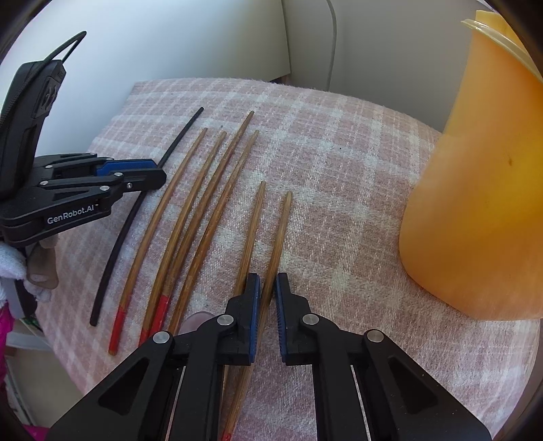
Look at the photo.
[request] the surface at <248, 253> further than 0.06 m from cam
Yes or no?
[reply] yes
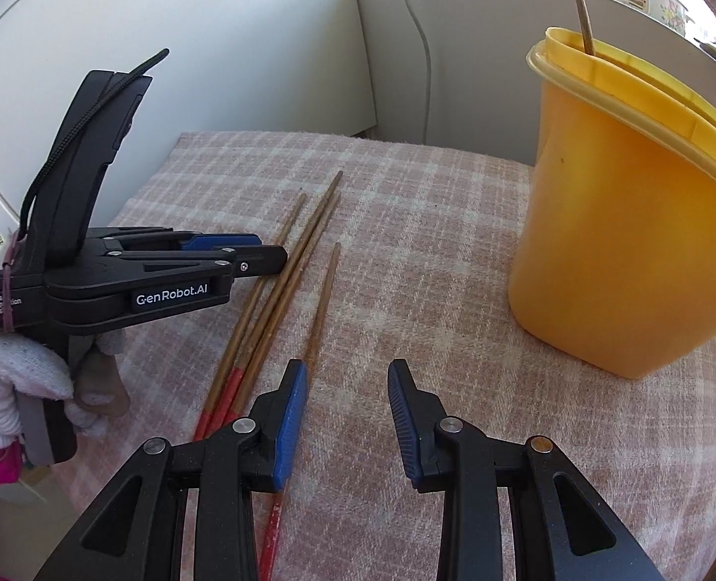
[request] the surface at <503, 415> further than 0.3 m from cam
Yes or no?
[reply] no
